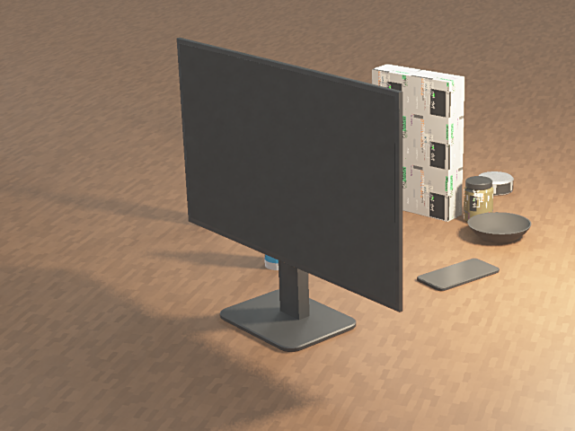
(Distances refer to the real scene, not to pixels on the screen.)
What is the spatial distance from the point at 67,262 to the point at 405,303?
726mm

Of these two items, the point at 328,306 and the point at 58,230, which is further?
the point at 58,230

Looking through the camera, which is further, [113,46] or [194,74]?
[113,46]

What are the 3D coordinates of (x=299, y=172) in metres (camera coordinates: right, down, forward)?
(0.021, -0.073, 2.091)

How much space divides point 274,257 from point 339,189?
25.1cm

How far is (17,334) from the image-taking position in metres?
2.221

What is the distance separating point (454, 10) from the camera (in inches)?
196.85

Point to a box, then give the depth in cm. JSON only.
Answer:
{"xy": [429, 138], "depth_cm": 266.2}

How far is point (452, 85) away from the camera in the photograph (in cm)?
259.6

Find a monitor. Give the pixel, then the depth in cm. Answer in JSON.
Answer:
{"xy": [295, 183], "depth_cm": 210.9}

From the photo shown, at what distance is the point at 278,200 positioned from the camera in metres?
2.160

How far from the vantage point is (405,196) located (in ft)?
9.035

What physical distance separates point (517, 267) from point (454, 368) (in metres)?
0.465

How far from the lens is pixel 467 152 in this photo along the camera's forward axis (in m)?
3.171

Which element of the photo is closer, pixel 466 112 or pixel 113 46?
pixel 466 112

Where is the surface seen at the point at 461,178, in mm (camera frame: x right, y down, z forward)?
(384, -82, 2698)

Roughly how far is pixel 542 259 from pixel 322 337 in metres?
0.573

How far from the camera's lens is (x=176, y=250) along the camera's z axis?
8.492ft

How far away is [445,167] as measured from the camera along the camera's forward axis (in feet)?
8.713
